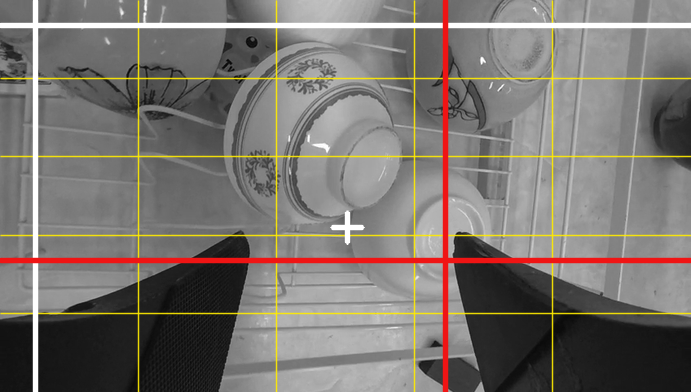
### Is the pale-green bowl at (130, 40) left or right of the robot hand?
left

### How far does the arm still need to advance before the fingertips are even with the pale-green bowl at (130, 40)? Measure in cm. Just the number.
7.5

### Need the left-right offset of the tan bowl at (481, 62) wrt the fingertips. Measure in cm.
right 8.8

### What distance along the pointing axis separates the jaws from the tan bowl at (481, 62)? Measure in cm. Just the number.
14.1

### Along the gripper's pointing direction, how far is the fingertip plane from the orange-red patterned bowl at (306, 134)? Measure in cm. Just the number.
5.5

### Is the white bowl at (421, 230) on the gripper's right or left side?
right

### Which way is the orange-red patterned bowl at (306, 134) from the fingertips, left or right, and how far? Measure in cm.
left 2.3

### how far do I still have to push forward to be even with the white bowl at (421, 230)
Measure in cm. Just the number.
5.2

